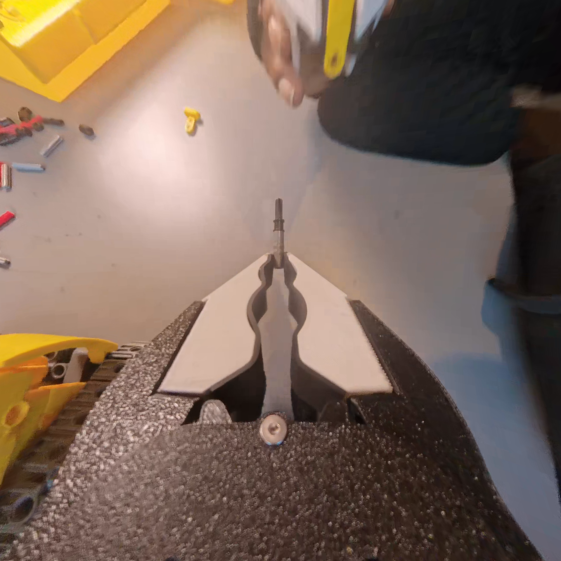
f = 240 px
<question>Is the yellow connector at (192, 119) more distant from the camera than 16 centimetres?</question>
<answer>yes</answer>
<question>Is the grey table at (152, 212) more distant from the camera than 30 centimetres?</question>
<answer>no</answer>
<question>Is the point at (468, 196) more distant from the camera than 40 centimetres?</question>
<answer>no</answer>
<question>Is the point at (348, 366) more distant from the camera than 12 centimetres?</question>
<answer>no</answer>
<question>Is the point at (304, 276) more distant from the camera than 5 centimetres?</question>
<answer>yes</answer>
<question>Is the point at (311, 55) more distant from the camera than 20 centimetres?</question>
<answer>no</answer>
